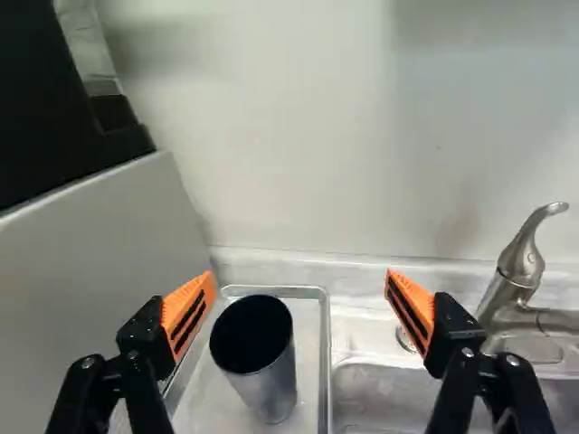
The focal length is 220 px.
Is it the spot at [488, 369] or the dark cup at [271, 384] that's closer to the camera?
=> The spot at [488, 369] is closer.
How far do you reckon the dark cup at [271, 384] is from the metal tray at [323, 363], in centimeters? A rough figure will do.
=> Estimated: 15 centimeters.
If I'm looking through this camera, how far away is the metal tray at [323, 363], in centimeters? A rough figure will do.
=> Around 34 centimeters.
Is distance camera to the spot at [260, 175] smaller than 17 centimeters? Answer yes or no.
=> No.
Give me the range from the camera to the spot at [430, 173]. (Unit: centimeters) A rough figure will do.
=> The spot at [430, 173] sits about 33 centimeters away.
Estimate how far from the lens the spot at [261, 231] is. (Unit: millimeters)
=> I'd estimate 446 millimeters.
